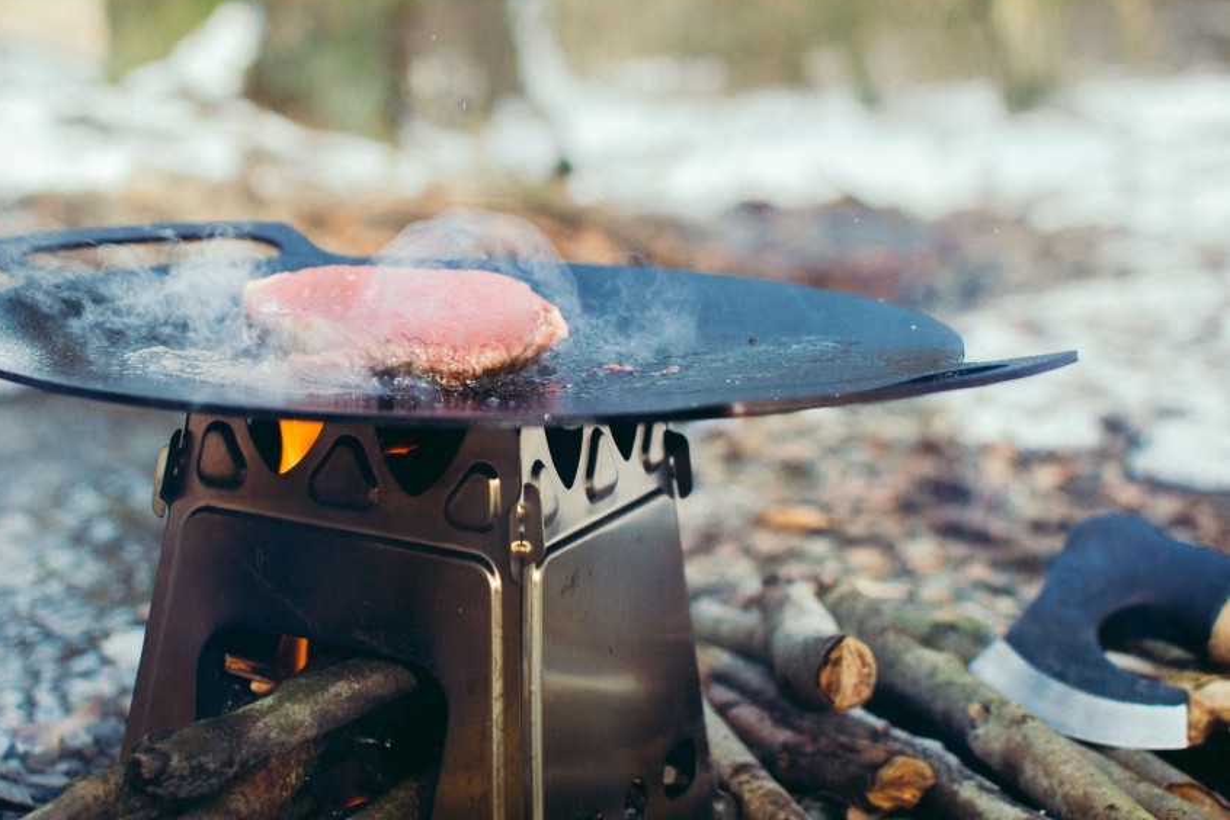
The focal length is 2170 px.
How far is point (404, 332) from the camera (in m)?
0.771
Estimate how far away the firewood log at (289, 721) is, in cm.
73.1
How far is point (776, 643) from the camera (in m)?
0.879
